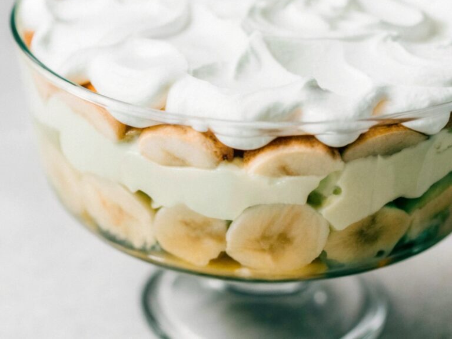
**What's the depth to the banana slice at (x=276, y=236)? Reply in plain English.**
The z-distance from the camera to the banana slice at (x=276, y=236) is 37.1 centimeters.

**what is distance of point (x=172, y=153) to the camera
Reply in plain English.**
The scene depth at point (x=172, y=153) is 36.3 centimeters.

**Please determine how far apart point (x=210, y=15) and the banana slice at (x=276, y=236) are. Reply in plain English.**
The real-world distance between point (x=210, y=15) and the banana slice at (x=276, y=236) is approximately 9.8 centimeters.

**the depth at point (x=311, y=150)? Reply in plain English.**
The camera is separated from point (x=311, y=150) by 35.2 centimeters.

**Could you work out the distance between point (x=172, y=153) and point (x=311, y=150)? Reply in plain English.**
Point (x=172, y=153) and point (x=311, y=150) sit about 4.3 centimeters from each other.

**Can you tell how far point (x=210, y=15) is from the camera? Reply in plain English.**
From the lens, point (x=210, y=15) is about 43.0 centimeters away.

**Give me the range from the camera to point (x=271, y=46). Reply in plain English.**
The range from the camera to point (x=271, y=46) is 40.3 centimeters.

